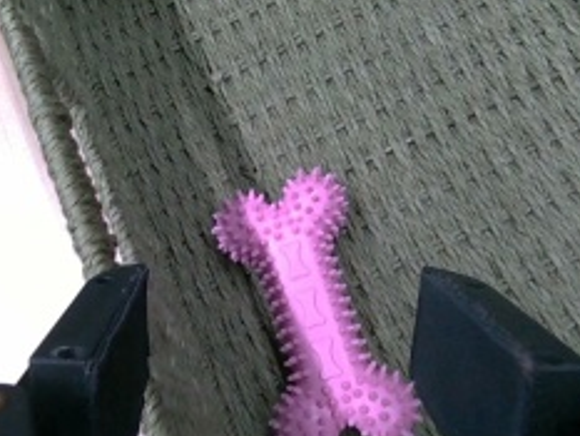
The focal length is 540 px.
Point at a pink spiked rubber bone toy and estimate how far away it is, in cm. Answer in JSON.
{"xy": [344, 394], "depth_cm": 20.5}
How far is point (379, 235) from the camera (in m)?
0.246
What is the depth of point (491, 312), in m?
0.081
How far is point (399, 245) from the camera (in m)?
0.244
